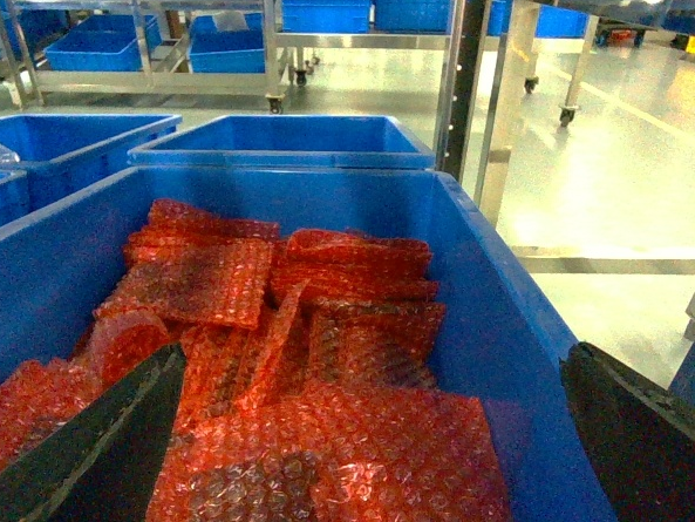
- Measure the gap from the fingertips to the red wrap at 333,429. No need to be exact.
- 0.16m
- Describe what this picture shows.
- A blue bin holds a pile of red bubble wrap pieces, with dark gripper fingers at the sides and more blue bins and metal racks behind it.
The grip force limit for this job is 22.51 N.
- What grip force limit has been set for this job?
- 22.51 N
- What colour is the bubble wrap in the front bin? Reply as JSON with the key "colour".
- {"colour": "red"}
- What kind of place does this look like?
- It looks like an indoor work or storage area with a pale, shiny floor and metal shelving.
